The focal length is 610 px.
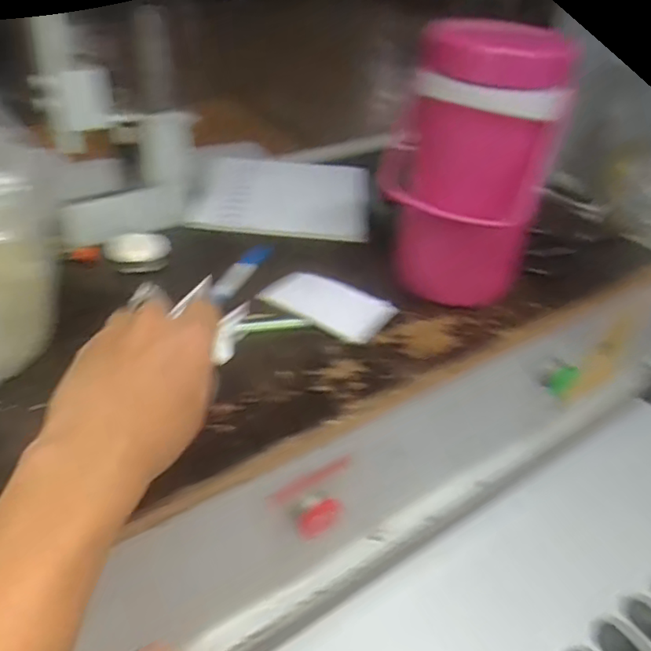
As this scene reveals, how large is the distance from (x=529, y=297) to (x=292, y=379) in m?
0.266

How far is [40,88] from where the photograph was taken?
536 mm

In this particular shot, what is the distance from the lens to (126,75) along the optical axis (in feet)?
1.932

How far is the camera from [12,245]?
16.32 inches

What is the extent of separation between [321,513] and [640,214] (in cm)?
54.7

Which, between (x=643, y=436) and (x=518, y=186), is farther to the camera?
(x=643, y=436)

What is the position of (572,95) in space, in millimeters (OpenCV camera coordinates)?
(195, -182, 483)

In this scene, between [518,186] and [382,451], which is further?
[382,451]

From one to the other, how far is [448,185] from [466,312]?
12.1cm

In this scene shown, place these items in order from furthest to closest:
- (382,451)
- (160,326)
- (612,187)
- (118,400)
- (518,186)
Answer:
(612,187), (382,451), (518,186), (160,326), (118,400)

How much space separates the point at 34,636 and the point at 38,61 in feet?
1.583

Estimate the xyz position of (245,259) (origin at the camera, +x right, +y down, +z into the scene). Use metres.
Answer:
(-0.082, -0.067, 0.624)

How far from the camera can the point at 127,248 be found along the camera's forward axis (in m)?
0.595

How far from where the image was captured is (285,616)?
1.821 feet

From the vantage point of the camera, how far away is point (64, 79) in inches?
21.18

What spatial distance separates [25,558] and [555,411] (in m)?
0.608

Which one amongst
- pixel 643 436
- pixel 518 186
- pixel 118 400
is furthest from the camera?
pixel 643 436

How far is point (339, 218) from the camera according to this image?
2.427 feet

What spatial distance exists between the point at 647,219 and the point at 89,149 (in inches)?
24.83

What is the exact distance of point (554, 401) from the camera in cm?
69.5

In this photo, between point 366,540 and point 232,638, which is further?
point 366,540

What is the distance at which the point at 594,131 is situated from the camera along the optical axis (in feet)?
3.215

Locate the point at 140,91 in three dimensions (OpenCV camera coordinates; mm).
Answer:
(-182, -230, 600)
